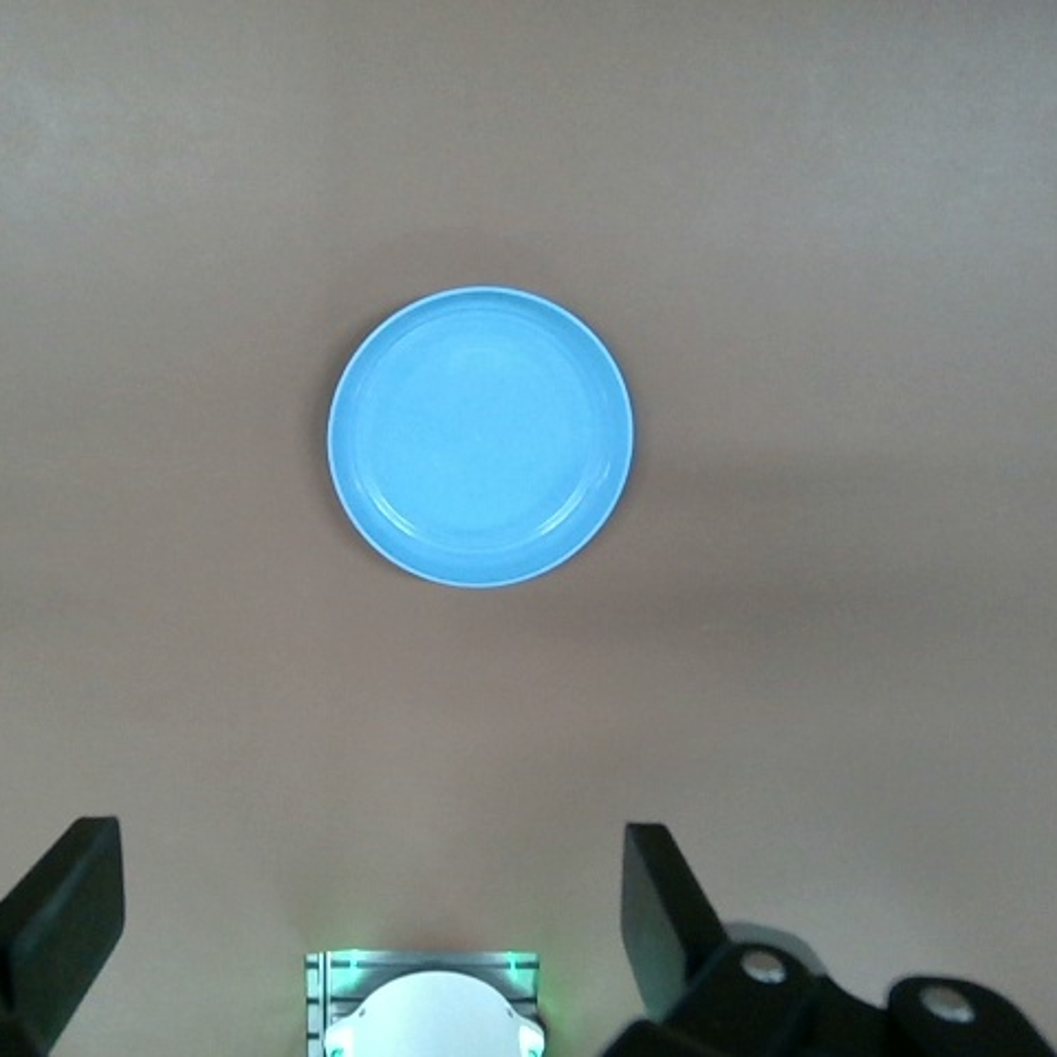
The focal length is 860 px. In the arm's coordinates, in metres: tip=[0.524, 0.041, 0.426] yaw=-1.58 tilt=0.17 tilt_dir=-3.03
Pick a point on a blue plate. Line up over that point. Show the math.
Blue plate: pixel (483, 412)
Where the gripper would land: (400, 446)
Error right in the picture ≈ 0.055 m
Error up in the picture ≈ 0.021 m
Picture right, in the arm's axes = (cos(yaw), sin(yaw)) = (cos(-1.58), sin(-1.58)) = (-0.009, -1.000)
Picture up, in the arm's axes = (-sin(yaw), cos(yaw)) = (1.000, -0.009)
Move = error right * picture right + error up * picture up = 0.055 * (-0.009, -1.000) + 0.021 * (1.000, -0.009) = (0.021, -0.055) m
Target = tip + move = (0.524, 0.041) + (0.021, -0.055) = (0.545, -0.014) m
Length of the move = sqrt(0.021^2 + (-0.055)^2) = 0.059 m
Lined up before moving (within 0.02 m)? 0.059 >= 0.02, so no
